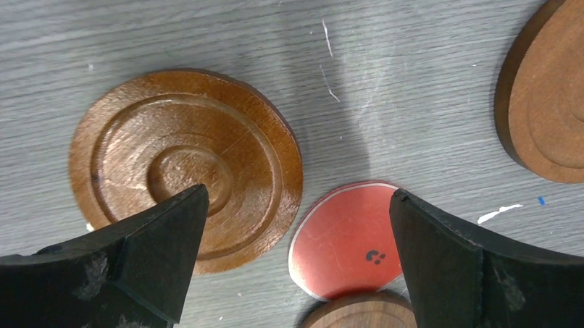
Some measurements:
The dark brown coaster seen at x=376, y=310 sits 10.8cm from the gripper's fingertips.
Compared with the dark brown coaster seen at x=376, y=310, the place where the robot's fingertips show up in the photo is higher.
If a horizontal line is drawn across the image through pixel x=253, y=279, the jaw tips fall above it.
